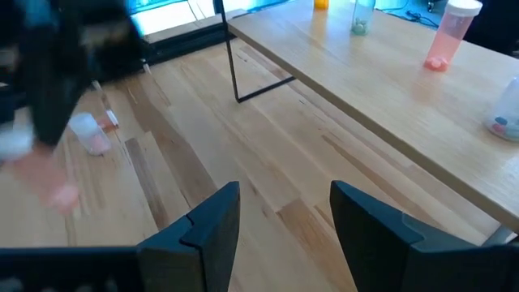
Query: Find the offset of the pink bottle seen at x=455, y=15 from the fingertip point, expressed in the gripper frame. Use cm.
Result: 15.8 to the right, 8.4 up and 16.2 forward
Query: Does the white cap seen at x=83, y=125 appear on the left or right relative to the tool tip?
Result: left
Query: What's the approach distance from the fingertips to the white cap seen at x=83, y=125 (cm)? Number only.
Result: 27.1
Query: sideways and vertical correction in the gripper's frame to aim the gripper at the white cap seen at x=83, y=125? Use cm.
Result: 27.6 to the left and 4.9 down
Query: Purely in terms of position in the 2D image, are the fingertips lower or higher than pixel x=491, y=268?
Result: higher
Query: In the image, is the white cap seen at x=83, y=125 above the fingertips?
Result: yes
